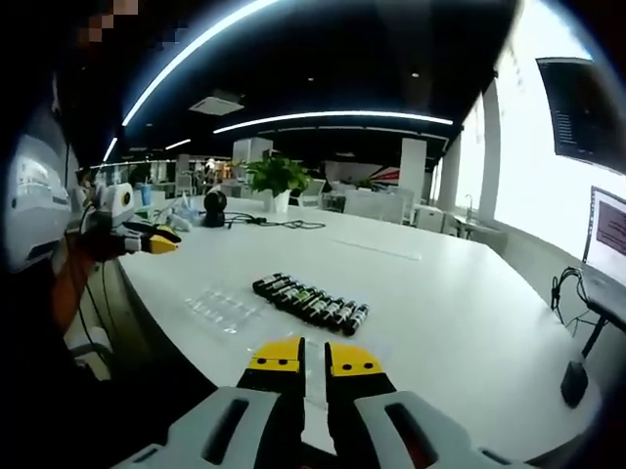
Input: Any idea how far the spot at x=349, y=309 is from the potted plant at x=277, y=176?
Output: 86.6 centimeters
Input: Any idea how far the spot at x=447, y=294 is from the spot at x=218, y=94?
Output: 440.6 centimeters
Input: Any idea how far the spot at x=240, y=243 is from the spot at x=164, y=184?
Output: 589.8 centimeters
